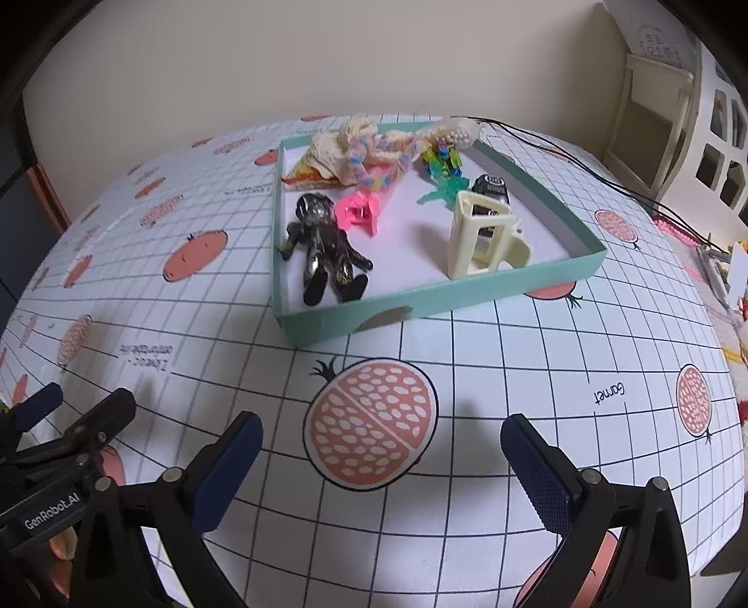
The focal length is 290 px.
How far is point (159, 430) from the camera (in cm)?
13.1
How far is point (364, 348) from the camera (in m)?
0.156
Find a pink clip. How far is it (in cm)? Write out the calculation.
Location: (360, 213)
Edges: (334, 208), (379, 215)
Size in the image = sqrt((379 - 334)^2 + (215 - 208)^2) = 46 px
True size: about 3.4 cm
Distance = focal length * true size / size in the image = 290 * 3.4 / 46 = 21.4 cm
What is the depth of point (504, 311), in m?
0.163
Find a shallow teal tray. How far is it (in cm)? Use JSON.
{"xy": [420, 304], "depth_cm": 15.3}
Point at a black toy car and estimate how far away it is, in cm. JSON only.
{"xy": [491, 186], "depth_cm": 20.1}
